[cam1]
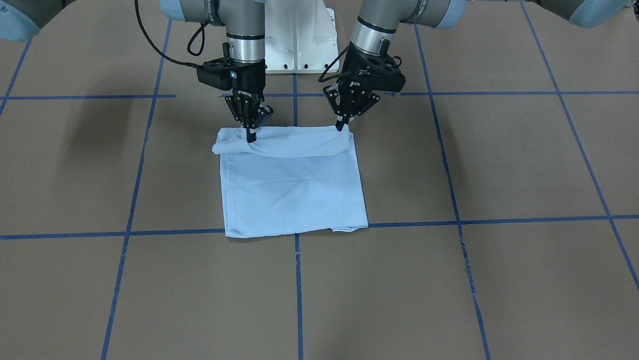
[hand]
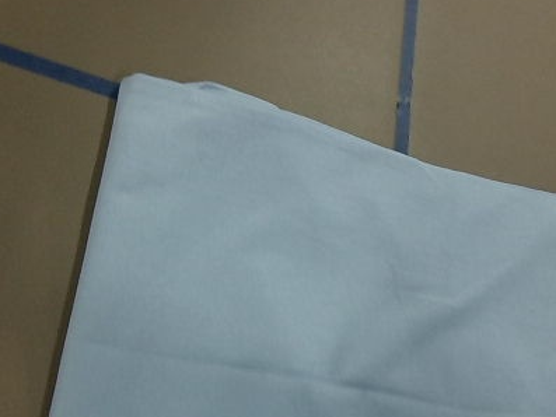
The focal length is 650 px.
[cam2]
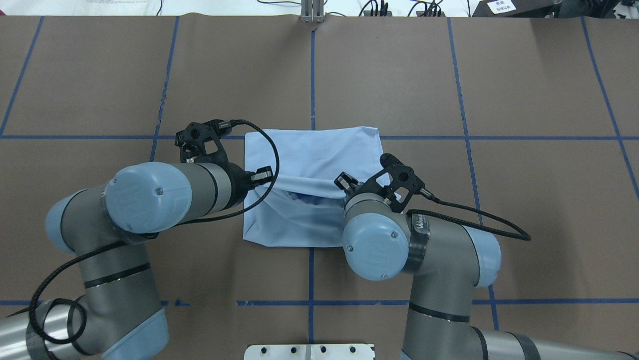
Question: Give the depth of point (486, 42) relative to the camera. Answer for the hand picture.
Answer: 46.9 centimetres

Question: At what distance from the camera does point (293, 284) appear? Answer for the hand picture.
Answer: 35.2 centimetres

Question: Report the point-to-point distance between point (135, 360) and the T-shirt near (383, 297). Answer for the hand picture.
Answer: 14.3 centimetres

